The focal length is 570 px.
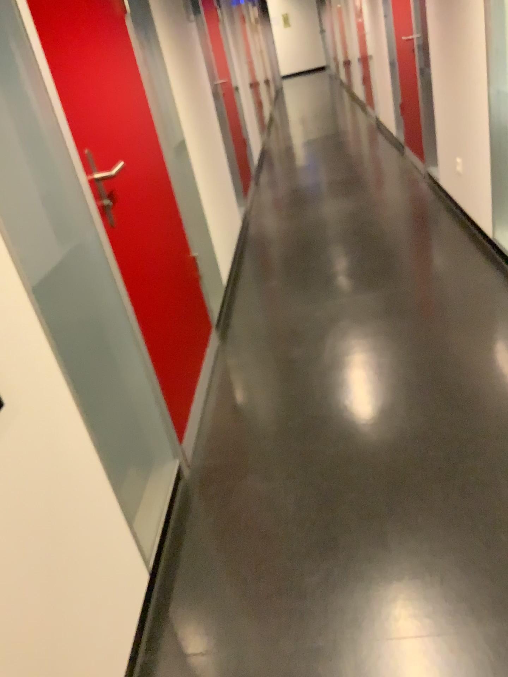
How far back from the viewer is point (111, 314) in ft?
5.64

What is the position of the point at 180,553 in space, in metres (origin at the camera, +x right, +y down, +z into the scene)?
(-0.22, 0.68, 1.74)

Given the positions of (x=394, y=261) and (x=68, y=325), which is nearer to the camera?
(x=68, y=325)

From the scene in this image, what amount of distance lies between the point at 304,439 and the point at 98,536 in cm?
96

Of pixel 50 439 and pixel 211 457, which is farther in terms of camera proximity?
pixel 211 457

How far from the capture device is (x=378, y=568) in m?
1.53

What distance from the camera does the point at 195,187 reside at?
3.03 meters

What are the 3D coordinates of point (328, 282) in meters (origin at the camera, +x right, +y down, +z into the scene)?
(0.44, -0.28, 3.31)

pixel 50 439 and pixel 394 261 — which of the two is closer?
pixel 50 439

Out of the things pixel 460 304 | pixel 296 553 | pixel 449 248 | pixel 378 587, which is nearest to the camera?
pixel 378 587

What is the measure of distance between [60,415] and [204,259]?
1.86m

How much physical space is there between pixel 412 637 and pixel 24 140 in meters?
1.58

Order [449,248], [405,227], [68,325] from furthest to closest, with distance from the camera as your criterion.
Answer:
[405,227], [449,248], [68,325]

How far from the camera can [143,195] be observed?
6.96ft

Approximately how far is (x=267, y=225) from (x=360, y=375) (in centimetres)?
238

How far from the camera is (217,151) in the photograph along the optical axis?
4145 millimetres

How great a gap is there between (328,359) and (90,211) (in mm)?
1325

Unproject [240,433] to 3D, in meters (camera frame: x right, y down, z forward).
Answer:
(-0.05, 0.40, 2.22)

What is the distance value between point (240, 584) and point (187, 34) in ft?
11.0

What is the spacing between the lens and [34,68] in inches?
56.7

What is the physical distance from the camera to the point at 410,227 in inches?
150

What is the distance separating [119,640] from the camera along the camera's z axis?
1347 mm

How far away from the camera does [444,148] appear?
3742mm
